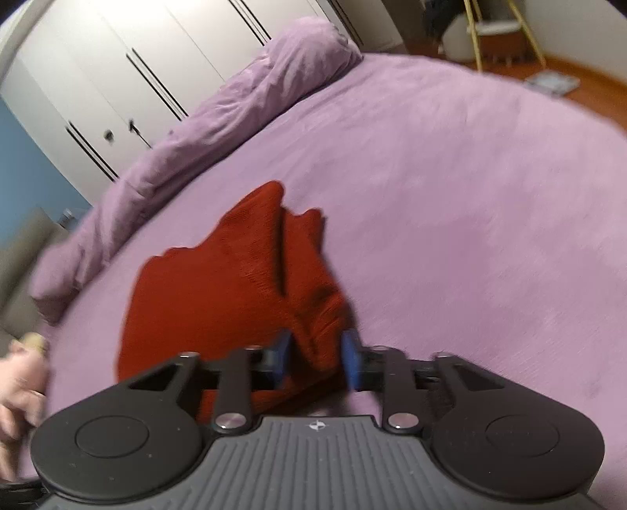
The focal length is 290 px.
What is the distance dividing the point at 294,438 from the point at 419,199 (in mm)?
201

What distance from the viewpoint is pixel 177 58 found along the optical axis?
143.8 centimetres

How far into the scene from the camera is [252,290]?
166mm

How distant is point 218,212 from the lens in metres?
0.45

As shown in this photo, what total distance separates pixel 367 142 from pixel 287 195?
113 millimetres

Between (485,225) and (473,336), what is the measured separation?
76 millimetres

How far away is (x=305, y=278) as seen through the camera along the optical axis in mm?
166

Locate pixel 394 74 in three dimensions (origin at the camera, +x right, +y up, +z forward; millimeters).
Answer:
(136, 340, 424)

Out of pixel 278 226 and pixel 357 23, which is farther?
pixel 357 23

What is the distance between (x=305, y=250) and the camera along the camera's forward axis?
18.6 cm

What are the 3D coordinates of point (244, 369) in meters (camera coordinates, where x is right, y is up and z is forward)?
(-0.021, -0.030, 0.080)

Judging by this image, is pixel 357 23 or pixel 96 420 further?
pixel 357 23

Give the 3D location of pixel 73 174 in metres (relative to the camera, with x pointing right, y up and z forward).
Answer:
(-2.081, 0.780, 1.746)

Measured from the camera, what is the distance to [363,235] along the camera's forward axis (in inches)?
8.72

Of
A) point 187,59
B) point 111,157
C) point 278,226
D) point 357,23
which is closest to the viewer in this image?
point 278,226

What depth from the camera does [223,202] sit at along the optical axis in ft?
1.50

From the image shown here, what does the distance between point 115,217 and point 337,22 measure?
70.16 inches

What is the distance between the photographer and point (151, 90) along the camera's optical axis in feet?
5.04

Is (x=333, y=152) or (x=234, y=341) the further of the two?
(x=333, y=152)

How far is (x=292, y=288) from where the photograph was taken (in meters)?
0.16

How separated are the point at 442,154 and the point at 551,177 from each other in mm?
103

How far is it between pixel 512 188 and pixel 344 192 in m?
0.15

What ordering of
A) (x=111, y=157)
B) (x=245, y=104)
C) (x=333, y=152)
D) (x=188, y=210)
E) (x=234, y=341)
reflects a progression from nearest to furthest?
1. (x=234, y=341)
2. (x=333, y=152)
3. (x=188, y=210)
4. (x=245, y=104)
5. (x=111, y=157)
